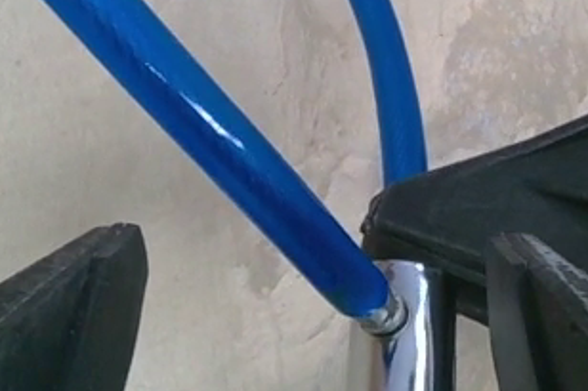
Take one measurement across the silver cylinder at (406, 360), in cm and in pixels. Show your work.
Real size: about 2.3 cm
Endpoints: (348, 360), (453, 360)
Apparent size = 453 - 348 = 105 px
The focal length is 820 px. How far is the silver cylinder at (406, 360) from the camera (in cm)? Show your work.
Depth = focal length * real size / apparent size = 820 * 2.3 / 105 = 18.0 cm
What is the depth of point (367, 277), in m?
0.17
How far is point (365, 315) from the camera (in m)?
0.17
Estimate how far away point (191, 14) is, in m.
0.32
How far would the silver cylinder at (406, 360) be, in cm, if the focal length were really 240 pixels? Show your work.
Depth = focal length * real size / apparent size = 240 * 2.3 / 105 = 5.3 cm
